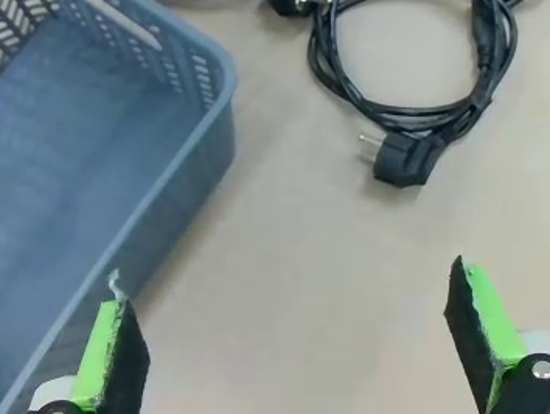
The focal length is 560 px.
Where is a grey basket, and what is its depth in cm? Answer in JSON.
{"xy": [31, 142], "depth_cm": 40.0}
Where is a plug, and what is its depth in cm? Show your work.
Pixel: (401, 157)
Endpoints: (399, 185), (403, 134)
Apparent span = sqrt((403 - 399)^2 + (185 - 134)^2) = 51 px
Real span ≈ 3.5 cm
Depth = focal length * real span / apparent span = 560 * 3.5 / 51 = 38.4 cm
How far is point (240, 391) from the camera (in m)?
0.36
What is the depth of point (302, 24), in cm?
43.2
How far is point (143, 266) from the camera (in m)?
0.34
